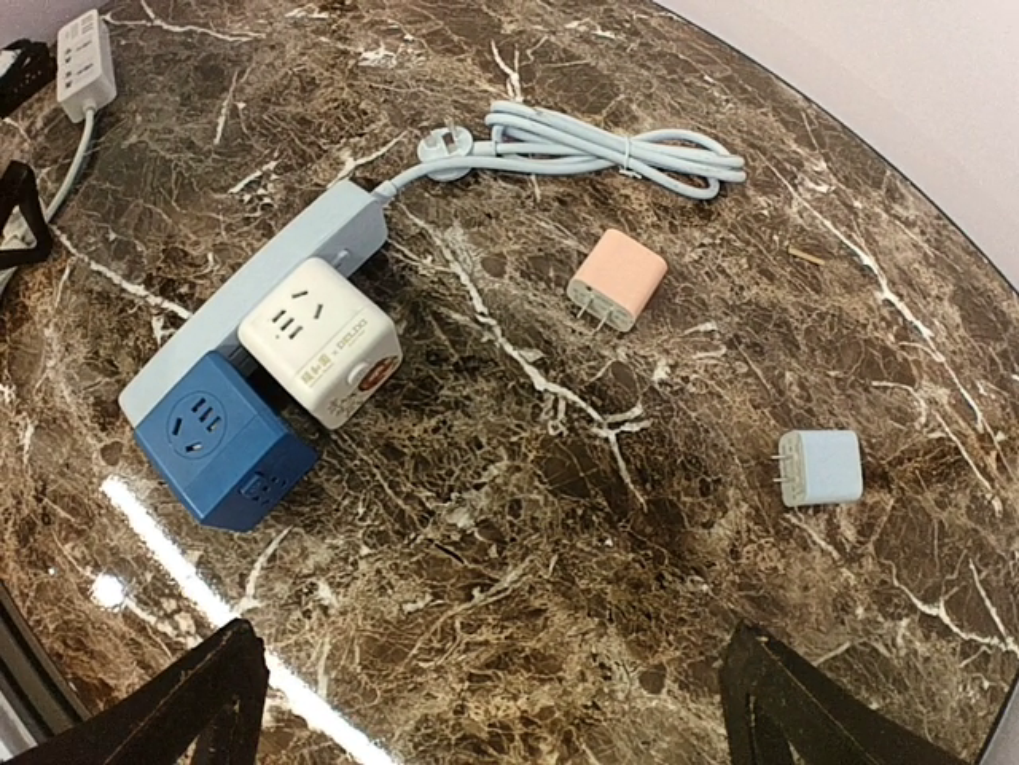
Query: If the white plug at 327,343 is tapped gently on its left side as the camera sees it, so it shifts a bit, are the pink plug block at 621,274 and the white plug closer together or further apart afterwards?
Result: Closer together
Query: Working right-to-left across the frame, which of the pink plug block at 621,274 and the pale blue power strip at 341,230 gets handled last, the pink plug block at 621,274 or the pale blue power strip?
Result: The pale blue power strip
